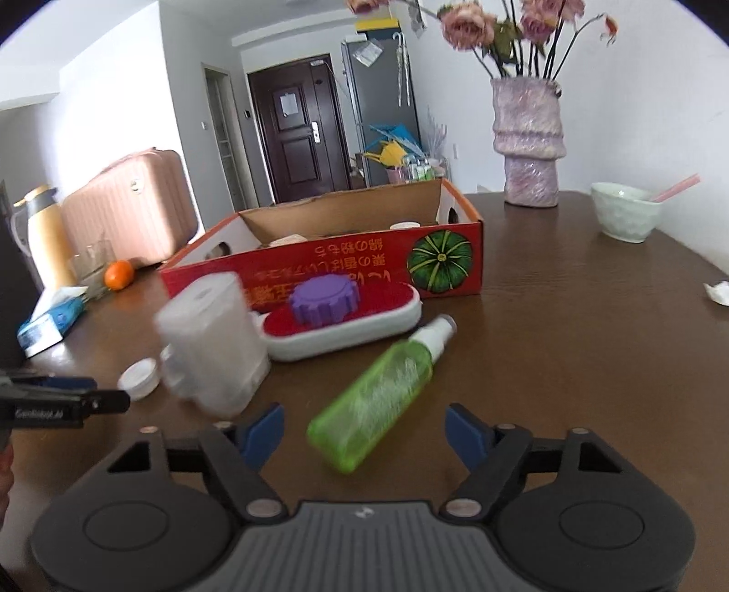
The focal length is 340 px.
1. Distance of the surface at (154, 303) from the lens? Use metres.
From where the picture was taken, the surface at (154, 303) is about 0.423m away.
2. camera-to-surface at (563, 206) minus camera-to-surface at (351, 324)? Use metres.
The additional distance from the camera to the surface at (563, 206), beyond the surface at (351, 324), is 0.261m.
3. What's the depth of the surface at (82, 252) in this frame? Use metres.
The surface at (82, 252) appears at a camera distance of 0.527m.
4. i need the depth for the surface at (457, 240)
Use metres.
The range from the camera to the surface at (457, 240) is 0.271m.
